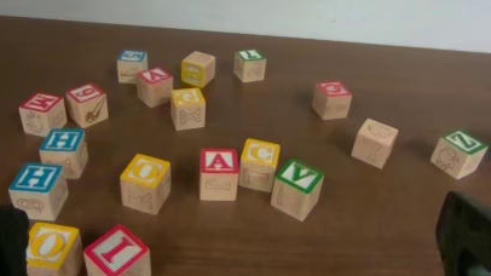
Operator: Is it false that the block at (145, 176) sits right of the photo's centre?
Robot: Yes.
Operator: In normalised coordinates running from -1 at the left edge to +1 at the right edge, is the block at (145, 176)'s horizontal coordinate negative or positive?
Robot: Negative.
